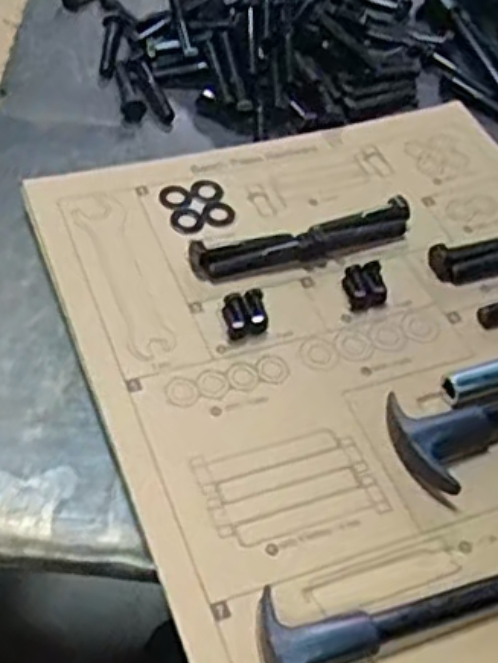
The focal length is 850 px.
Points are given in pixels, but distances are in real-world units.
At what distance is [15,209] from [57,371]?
123mm

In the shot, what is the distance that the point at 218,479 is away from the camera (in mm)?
389

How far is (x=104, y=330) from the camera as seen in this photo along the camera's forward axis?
16.95 inches

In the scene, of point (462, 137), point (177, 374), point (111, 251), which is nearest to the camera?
point (177, 374)

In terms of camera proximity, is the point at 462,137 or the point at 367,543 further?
the point at 462,137

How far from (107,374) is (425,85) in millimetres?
350

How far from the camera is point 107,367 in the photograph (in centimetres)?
41.5

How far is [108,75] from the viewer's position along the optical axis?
0.589 m

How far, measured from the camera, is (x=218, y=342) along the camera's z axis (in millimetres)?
440

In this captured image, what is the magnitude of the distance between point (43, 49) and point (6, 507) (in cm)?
36.8

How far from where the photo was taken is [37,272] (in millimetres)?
467

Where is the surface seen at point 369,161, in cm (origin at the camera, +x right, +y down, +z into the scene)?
(7.7, -11.0, 55.1)

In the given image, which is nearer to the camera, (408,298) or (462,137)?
(408,298)

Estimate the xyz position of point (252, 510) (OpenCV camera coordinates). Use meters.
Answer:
(0.001, 0.079, 0.382)

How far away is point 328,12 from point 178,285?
0.265 m

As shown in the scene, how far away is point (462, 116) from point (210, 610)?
386 mm

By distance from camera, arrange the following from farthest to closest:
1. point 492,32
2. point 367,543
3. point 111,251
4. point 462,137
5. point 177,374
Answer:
point 492,32 > point 462,137 > point 111,251 > point 177,374 > point 367,543

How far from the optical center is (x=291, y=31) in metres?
0.593

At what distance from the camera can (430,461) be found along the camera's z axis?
392mm

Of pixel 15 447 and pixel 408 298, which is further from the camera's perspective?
pixel 408 298

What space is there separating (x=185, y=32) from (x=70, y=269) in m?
0.233

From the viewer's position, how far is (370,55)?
60.9 centimetres

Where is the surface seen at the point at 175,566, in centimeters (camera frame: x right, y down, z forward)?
(-3.1, 9.7, 35.8)
